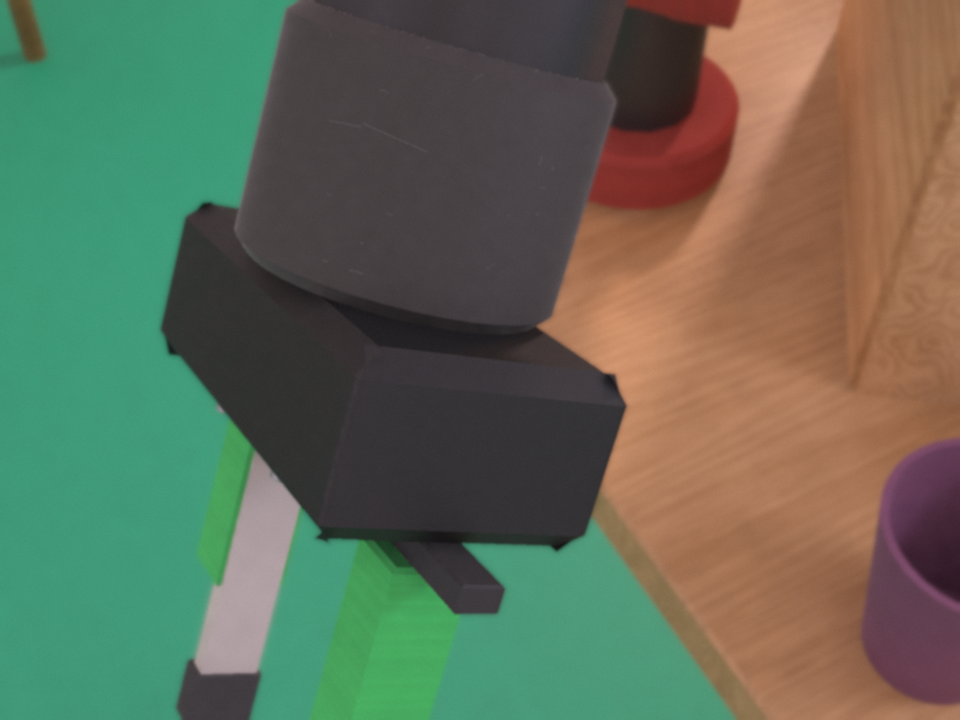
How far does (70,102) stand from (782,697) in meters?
1.38

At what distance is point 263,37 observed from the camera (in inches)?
69.11

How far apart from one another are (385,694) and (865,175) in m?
0.45

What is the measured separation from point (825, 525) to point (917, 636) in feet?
0.31

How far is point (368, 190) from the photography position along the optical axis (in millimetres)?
247

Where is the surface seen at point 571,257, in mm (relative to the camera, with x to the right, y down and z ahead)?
(44, -50, 667)

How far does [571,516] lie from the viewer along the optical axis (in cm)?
26.3

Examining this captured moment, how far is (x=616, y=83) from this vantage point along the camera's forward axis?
654mm

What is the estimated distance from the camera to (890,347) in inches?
23.16

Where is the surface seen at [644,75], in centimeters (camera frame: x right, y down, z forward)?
(7.7, -13.4, 64.6)

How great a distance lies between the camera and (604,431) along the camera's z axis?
259 mm

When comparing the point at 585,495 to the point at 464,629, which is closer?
the point at 585,495

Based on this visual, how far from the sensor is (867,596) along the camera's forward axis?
51.6cm

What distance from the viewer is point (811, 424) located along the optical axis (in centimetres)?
60.4

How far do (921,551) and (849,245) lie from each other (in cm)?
17.9

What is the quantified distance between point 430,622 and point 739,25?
0.59 metres

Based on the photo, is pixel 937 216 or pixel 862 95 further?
pixel 862 95

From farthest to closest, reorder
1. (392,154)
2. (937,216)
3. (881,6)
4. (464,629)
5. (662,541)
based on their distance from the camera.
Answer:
1. (464,629)
2. (881,6)
3. (662,541)
4. (937,216)
5. (392,154)

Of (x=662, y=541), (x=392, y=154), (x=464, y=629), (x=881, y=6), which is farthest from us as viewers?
(x=464, y=629)

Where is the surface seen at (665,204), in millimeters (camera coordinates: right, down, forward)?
(92, -77, 683)

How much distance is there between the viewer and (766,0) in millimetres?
799

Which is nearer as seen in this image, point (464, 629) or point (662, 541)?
point (662, 541)

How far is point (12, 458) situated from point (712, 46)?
2.812 feet
